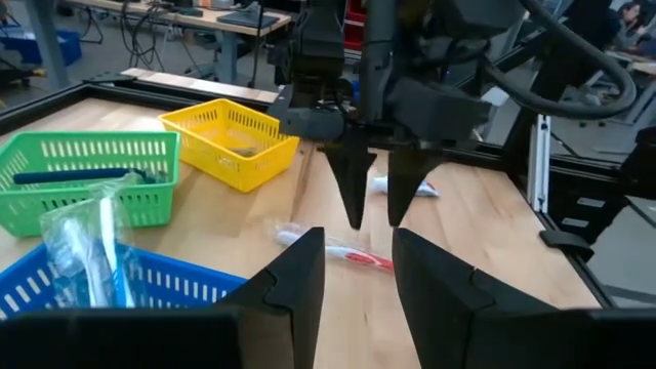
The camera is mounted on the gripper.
the surface at (580, 135) vs the surface at (448, 200) nearer ... the surface at (448, 200)
which farther the surface at (223, 124) vs the surface at (428, 333) ... the surface at (223, 124)
the surface at (636, 289) behind the surface at (411, 46) (depth) ... 1397 mm
the surface at (29, 293) range from camera ... 212 mm
the surface at (29, 293)–the surface at (448, 200) distance ... 442 mm
